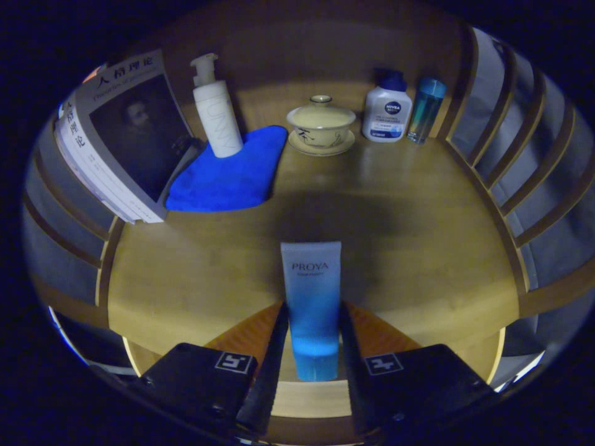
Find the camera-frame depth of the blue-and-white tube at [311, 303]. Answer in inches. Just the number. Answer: 4.6
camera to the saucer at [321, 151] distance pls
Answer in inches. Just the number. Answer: 9.2
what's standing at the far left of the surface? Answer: A thick book with a dark portrait on its cover.
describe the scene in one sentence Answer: A wrist or gripper camera looks over a wooden surface holding a book, a blue cloth, toiletry bottles and a lidded cup, with a tube between the gripper's jaws.
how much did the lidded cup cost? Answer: Can't tell from the photo.
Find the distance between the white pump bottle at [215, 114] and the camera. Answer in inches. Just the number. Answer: 8.0
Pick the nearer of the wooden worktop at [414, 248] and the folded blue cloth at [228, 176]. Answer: wooden worktop
